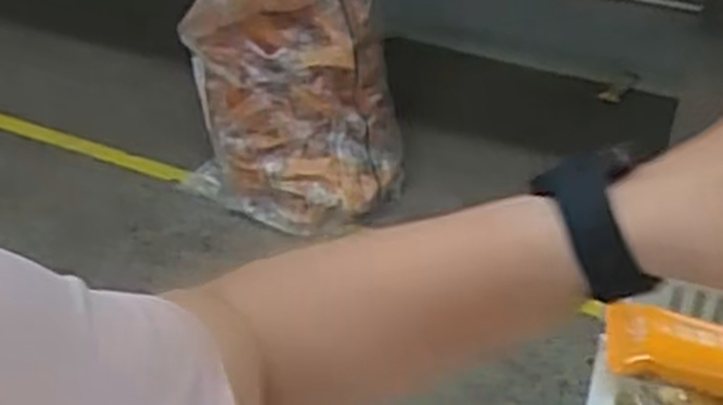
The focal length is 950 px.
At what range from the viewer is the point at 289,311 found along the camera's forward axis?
0.40 meters

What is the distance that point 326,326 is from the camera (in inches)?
15.59

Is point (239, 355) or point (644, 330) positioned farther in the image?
point (644, 330)

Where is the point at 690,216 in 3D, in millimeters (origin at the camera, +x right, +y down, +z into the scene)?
(118, 5, 344)

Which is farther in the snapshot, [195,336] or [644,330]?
[644,330]

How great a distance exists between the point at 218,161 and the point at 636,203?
4.995 feet

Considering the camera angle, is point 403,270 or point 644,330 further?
point 644,330

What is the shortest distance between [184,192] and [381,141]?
415mm

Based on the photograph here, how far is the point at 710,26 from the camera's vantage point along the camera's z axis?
1614 millimetres

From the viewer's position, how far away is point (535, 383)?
5.093 ft

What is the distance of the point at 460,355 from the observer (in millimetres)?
387

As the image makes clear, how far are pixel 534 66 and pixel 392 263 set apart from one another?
2.03 meters

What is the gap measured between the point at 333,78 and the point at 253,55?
0.15 m

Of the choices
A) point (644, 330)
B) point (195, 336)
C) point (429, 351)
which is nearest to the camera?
point (195, 336)

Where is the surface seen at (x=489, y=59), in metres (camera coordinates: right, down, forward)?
(0.327, -0.368, 2.430)

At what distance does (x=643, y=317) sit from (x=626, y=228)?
0.16 m

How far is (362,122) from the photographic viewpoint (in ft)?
5.88

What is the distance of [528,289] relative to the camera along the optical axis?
37.1 cm

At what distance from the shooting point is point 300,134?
1776 mm

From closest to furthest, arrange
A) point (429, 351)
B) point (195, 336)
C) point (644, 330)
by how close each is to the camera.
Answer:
1. point (195, 336)
2. point (429, 351)
3. point (644, 330)

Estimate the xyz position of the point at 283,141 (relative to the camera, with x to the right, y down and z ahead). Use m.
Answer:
(-0.147, -0.115, 1.769)

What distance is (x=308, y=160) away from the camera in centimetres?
179.6

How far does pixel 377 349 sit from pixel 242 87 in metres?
1.39
